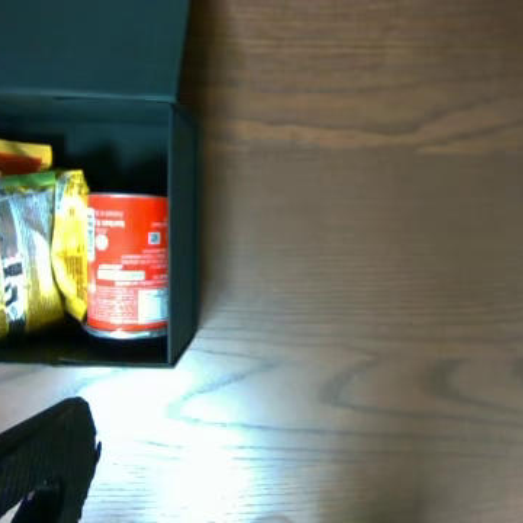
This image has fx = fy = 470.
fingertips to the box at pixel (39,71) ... 12.1 inches
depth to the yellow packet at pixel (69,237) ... 13.7 inches
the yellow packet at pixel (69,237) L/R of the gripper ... left
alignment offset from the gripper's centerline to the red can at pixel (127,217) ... left: 5.2 inches, then down: 1.5 inches
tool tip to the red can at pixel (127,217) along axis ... 9.3 inches
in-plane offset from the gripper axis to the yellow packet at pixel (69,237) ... left: 7.3 inches, then down: 2.3 inches
